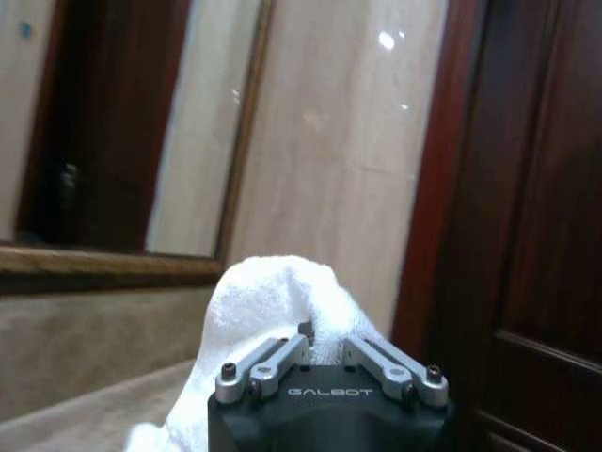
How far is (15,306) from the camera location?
1.242 feet

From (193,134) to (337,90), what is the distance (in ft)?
1.491

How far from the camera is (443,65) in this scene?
650 millimetres

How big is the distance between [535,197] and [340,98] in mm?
464

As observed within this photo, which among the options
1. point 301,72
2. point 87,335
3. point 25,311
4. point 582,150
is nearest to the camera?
point 25,311

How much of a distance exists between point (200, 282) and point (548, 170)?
0.746 m

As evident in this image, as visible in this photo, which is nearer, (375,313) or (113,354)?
(113,354)

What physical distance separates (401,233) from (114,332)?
1.840ft

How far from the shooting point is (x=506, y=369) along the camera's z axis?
2.079 feet

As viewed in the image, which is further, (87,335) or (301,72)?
(301,72)

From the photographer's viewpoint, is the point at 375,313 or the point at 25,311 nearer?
the point at 25,311

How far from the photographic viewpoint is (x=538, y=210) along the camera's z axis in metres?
0.640

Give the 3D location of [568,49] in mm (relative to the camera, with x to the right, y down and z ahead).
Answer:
(560, -283, 647)

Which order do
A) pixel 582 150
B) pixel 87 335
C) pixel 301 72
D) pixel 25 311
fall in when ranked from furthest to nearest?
pixel 301 72 > pixel 582 150 > pixel 87 335 > pixel 25 311

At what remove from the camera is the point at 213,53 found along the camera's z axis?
940 millimetres

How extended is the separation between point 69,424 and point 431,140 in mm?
708

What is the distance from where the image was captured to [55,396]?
1.383ft

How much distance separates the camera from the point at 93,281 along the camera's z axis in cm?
44.9

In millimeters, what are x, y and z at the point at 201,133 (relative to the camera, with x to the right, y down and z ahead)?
(-311, -215, 926)

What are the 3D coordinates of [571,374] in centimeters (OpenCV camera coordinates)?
(51.9, 21.4, 59.2)

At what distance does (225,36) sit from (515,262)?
892 millimetres

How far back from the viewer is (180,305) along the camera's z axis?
23.33 inches

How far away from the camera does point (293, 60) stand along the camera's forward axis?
0.838 m
